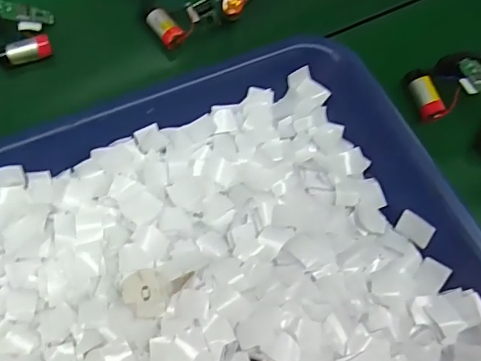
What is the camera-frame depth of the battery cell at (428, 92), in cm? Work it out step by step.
Opposite edges: (414, 69), (436, 119)
Actual span parallel to the image plane ≈ 3.8 cm
Span in the image = √((436 − 414)² + (119 − 69)²) = 55 px
Focal length ≈ 480 px
Depth = focal length × actual span ÷ span in the image = 480 × 3.8 ÷ 55 = 33.2 cm
